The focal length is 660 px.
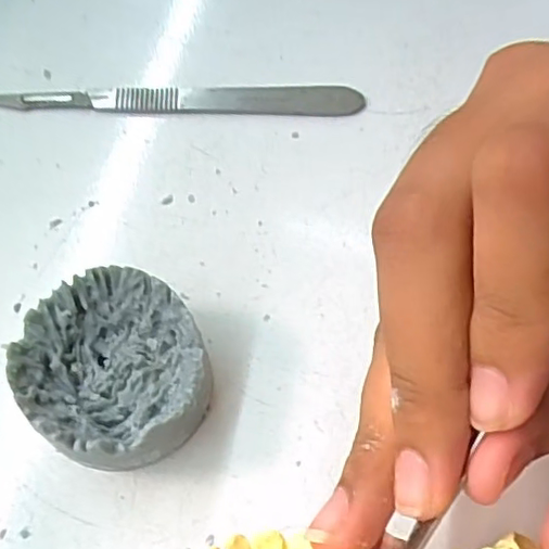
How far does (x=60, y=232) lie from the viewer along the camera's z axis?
0.22 meters

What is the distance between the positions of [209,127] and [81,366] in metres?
0.10

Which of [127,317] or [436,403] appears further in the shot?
[127,317]

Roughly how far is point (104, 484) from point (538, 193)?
0.473 feet

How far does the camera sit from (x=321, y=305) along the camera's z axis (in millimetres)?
211

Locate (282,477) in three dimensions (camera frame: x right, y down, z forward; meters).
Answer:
(0.002, 0.058, 0.188)

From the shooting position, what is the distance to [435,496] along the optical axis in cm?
10.9

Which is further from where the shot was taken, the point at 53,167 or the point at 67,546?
the point at 53,167

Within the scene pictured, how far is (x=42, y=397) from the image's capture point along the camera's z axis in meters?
0.18

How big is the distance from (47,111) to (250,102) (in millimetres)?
74

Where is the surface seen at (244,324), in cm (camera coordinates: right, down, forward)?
(-0.9, 1.6, 20.8)

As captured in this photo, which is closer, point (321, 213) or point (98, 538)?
point (98, 538)

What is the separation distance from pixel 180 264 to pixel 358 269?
59 millimetres

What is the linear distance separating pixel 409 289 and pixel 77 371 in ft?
0.38

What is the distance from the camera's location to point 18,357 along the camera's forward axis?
175 millimetres

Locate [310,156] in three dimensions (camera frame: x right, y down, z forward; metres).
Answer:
(0.013, -0.042, 0.238)

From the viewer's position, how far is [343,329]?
0.21 meters

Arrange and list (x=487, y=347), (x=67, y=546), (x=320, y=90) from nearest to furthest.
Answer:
(x=487, y=347)
(x=67, y=546)
(x=320, y=90)

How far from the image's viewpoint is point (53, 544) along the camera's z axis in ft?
0.58

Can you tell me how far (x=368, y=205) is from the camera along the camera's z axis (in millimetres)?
229

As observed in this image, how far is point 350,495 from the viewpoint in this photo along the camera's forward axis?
0.12m

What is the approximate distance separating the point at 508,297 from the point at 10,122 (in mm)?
201

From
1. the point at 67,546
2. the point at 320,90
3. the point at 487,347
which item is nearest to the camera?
the point at 487,347
